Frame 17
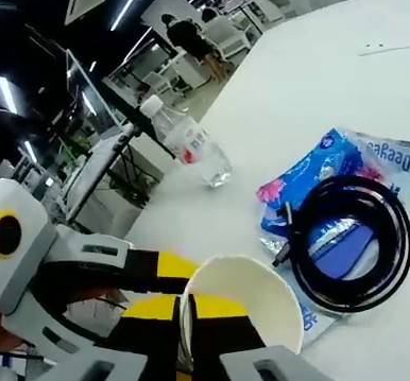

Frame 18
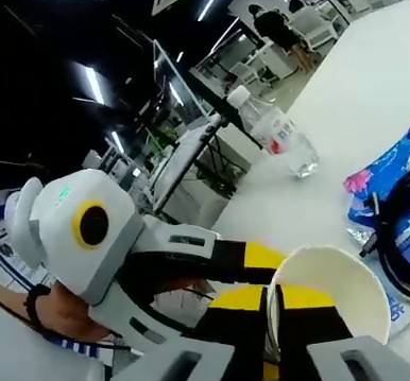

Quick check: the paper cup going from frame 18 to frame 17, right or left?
Left.
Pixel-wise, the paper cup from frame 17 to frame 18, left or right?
Right.
